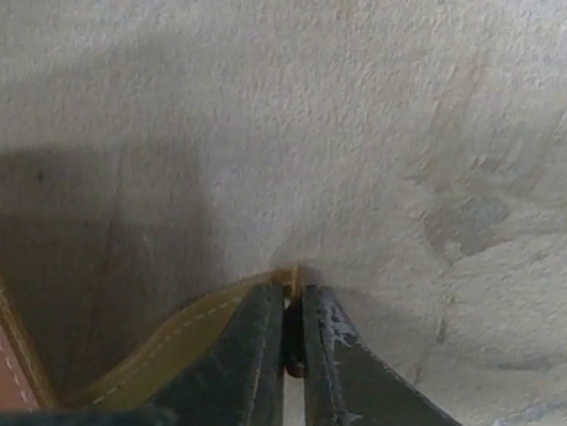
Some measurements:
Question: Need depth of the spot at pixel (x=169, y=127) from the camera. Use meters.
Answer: Maybe 0.148 meters.

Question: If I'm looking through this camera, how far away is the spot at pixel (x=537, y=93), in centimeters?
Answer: It's 13.7 centimeters away.

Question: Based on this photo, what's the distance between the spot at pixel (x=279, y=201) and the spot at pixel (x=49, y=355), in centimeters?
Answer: 6.1 centimeters

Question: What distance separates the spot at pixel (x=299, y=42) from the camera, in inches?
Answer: I'd say 5.5 inches.

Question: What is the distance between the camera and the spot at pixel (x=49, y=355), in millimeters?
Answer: That's 168 millimeters.

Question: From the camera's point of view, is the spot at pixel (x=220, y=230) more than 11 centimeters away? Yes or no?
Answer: Yes

